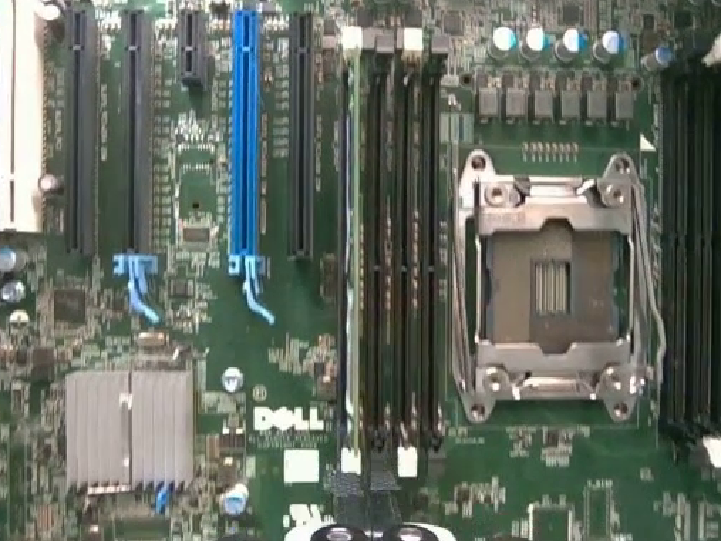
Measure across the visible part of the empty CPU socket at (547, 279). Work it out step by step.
Physical size ≈ 8.4 cm
Edge pixels: (546, 177), (549, 400)
Apparent size = √((549 − 546)² + (400 − 177)²) = 223 px
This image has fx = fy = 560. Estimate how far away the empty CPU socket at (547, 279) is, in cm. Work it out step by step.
Distance from the camera = focal length × physical size / apparent size = 560 × 8.4 / 223 = 21.1 cm
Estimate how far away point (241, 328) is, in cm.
21.3
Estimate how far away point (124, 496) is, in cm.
21.2
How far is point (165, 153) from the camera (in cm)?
21.2
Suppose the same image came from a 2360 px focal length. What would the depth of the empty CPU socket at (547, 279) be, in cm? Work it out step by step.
Distance from the camera = focal length × physical size / apparent size = 2360 × 8.4 / 223 = 88.9 cm
